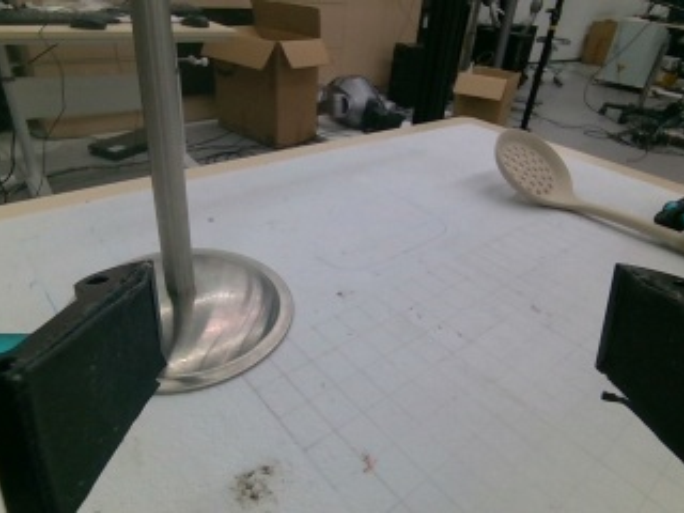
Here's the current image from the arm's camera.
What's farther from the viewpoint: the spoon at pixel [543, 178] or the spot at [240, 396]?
the spoon at pixel [543, 178]
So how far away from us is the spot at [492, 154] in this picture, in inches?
approximately 25.8 in
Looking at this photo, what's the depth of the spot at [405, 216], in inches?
approximately 18.4 in
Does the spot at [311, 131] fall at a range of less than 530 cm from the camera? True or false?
true
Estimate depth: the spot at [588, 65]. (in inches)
approximately 176.7 in
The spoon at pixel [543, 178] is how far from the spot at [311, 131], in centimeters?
approximately 206.8 cm
